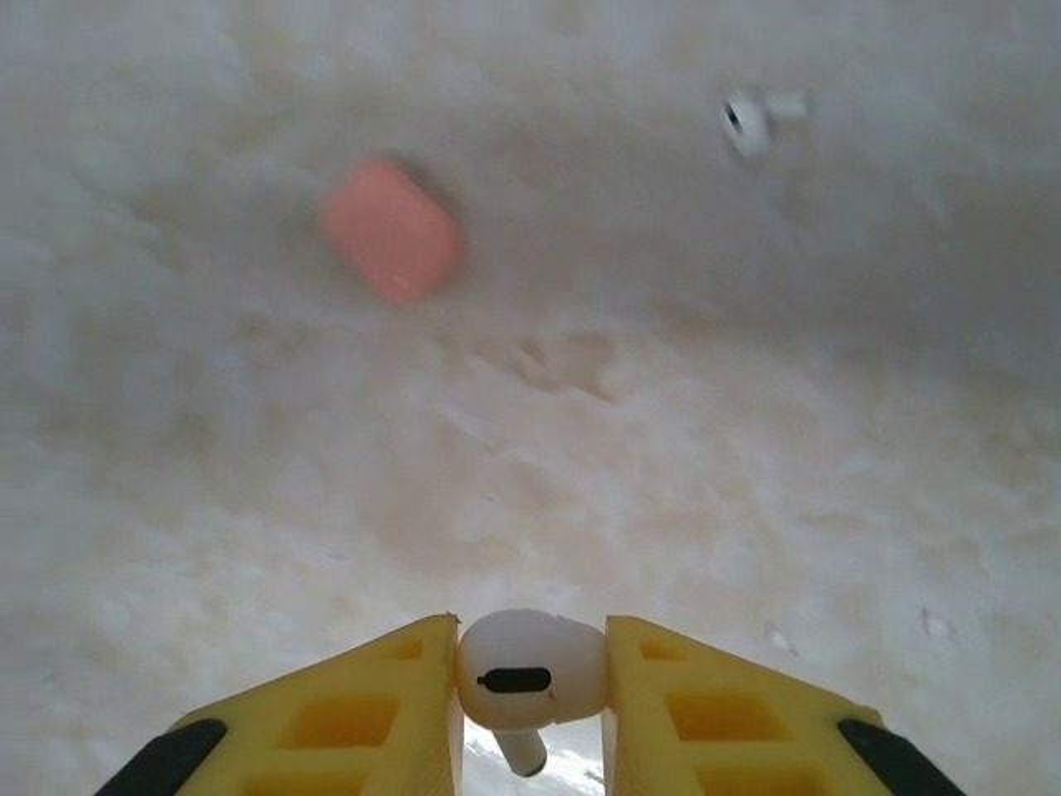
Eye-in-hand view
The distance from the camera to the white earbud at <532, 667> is 3.1in.
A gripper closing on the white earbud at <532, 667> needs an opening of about 0.7in.
